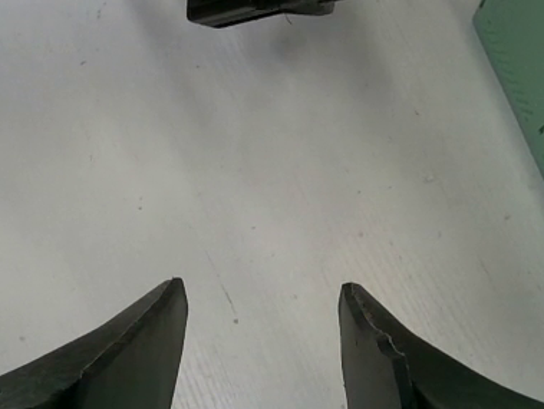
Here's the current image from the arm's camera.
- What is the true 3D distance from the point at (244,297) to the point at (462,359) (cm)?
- 12.0 cm
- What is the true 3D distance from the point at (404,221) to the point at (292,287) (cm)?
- 7.2 cm
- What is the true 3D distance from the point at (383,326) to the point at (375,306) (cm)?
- 1.6 cm
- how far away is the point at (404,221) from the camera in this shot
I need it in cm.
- 30.9 cm
